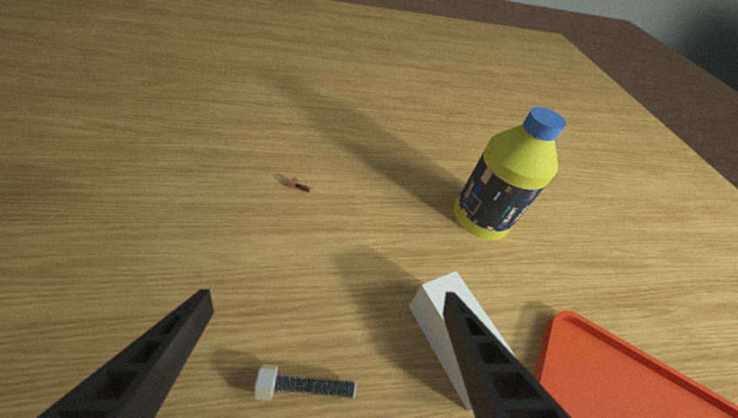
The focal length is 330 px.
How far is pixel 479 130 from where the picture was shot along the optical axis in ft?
1.60

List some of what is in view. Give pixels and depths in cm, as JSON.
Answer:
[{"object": "bottle", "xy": [510, 175], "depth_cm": 28.9}, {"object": "bolt", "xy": [284, 383], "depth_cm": 21.9}]

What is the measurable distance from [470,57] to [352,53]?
24.0 centimetres

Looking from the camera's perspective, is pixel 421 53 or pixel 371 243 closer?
pixel 371 243

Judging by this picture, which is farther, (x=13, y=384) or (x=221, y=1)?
(x=221, y=1)

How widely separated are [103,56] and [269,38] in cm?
23.3

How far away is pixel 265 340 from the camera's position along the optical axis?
0.25 m

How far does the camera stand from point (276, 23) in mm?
599

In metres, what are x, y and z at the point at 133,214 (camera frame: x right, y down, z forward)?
(-0.210, 0.005, 0.298)

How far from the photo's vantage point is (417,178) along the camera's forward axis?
395 millimetres

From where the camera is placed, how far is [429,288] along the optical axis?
256 millimetres

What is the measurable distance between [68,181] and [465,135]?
45.3cm

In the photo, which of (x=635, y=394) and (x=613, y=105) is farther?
(x=613, y=105)

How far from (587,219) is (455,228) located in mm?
177

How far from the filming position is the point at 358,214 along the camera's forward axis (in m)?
0.34

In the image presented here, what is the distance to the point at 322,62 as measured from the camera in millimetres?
538

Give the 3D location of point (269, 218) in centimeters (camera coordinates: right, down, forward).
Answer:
(-9.6, 0.9, 32.1)

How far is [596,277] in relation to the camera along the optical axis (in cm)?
34.4
